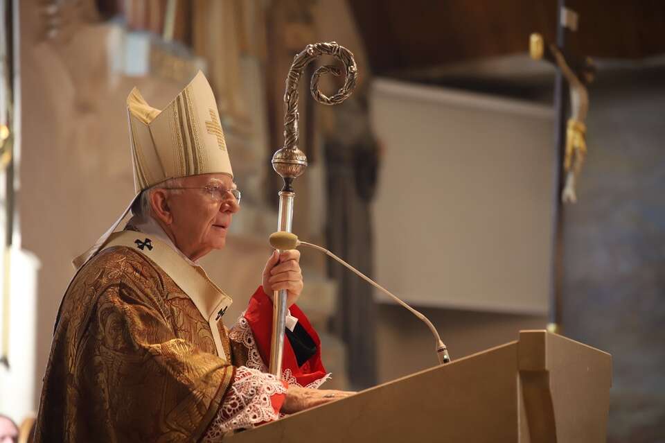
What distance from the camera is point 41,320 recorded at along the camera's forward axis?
13352 millimetres

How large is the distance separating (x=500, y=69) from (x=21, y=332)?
37.5 feet

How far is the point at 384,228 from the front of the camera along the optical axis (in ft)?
77.4

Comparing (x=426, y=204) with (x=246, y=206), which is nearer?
(x=246, y=206)

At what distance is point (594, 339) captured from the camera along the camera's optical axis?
23.8m

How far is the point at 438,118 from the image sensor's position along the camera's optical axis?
23.9 meters

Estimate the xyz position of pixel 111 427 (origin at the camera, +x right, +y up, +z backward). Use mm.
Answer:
(-552, -513, -5098)

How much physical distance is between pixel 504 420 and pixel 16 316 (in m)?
9.28

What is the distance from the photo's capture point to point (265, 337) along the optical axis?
21.1ft

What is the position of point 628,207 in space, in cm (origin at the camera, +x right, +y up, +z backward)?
(344, 16, -2375)

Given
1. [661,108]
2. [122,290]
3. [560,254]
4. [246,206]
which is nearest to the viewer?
[122,290]

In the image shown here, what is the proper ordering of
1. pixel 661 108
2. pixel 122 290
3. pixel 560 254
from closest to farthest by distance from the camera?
pixel 122 290, pixel 560 254, pixel 661 108

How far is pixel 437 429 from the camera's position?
4.24 metres

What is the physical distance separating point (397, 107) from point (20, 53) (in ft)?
35.4

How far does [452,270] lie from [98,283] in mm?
18435

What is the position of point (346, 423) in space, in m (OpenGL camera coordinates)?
(0.03, -0.43, -4.36)

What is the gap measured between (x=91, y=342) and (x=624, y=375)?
60.8 feet

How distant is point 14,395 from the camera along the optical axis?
42.3 feet

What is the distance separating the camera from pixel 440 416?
13.9 ft

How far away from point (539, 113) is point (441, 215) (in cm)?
181

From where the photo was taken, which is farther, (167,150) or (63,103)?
(63,103)

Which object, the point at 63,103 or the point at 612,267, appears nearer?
the point at 63,103

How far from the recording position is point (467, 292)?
23.9 meters
